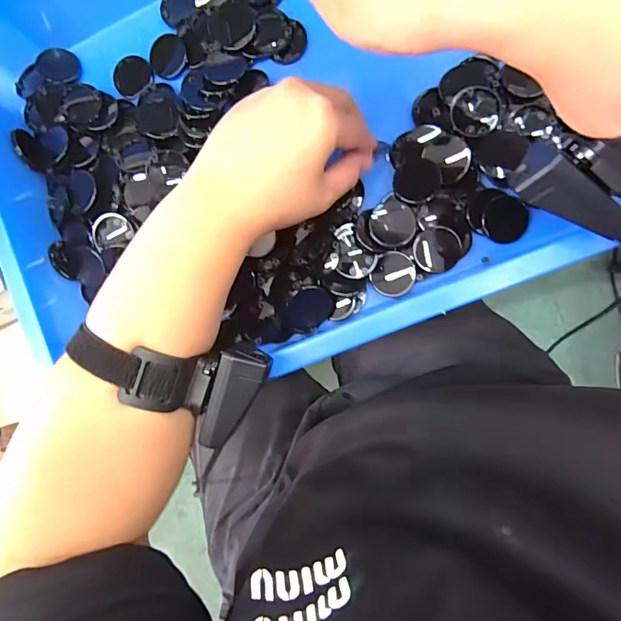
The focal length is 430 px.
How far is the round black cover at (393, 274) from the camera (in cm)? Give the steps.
Opposite edges: (370, 275), (416, 275)
True span: about 3.9 cm
Span in pixels = 416 - 370 = 46 px
Depth = focal length * true span / span in pixels = 430 * 3.9 / 46 = 36.5 cm
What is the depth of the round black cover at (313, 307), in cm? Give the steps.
Opposite edges: (288, 326), (330, 293)
True span: about 4.5 cm
Span in pixels = sqrt((330 - 288)^2 + (326 - 293)^2) = 53 px
Depth = focal length * true span / span in pixels = 430 * 4.5 / 53 = 36.5 cm
